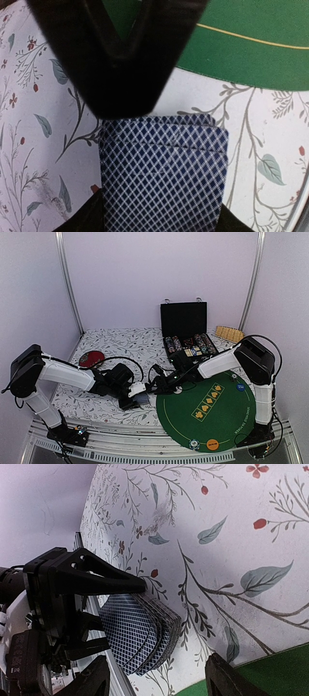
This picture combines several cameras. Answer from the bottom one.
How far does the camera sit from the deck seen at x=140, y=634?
Close to 12.5 centimeters.

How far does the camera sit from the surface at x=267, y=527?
Close to 7.0 centimeters.

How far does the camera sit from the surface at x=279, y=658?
Close to 6.2 centimeters.

